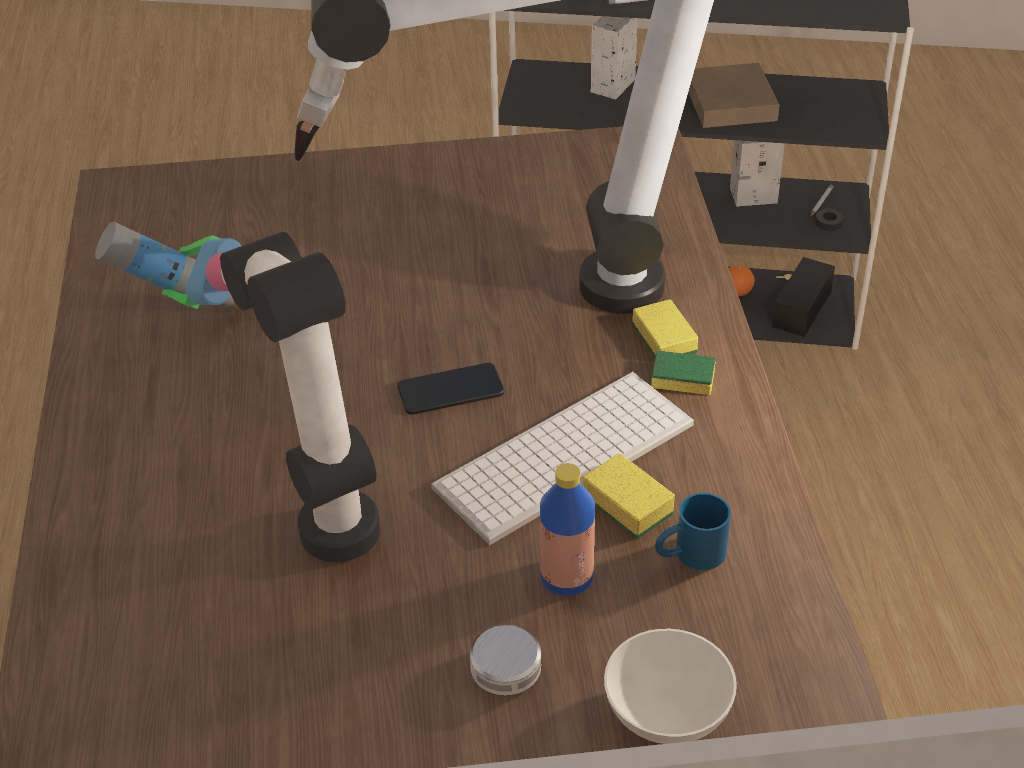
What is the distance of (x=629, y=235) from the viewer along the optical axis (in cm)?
225.9

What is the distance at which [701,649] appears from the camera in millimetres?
1827

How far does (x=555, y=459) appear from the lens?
2099 mm

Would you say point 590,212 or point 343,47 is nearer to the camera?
point 343,47

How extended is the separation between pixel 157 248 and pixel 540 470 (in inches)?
26.18

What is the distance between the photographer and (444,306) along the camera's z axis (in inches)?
93.34

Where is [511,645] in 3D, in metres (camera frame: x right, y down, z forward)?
(-0.001, 0.312, 1.845)

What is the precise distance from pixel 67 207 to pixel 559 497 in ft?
8.71

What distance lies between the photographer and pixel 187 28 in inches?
189.19

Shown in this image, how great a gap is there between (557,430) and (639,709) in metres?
0.47

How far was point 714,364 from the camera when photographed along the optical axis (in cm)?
222.2

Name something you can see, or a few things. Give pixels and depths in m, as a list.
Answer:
- mug [699,532]: 1.925 m
- bottle [147,259]: 2.250 m

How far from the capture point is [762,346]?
3.65 m

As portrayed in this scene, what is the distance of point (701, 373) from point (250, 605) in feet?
2.36

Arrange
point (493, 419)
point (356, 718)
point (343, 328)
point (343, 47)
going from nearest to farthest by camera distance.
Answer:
point (356, 718)
point (343, 47)
point (493, 419)
point (343, 328)

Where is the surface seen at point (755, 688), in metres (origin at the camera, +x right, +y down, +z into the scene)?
(0.289, 0.362, 1.835)

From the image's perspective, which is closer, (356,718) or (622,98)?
(356,718)

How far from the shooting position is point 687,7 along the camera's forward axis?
2036mm
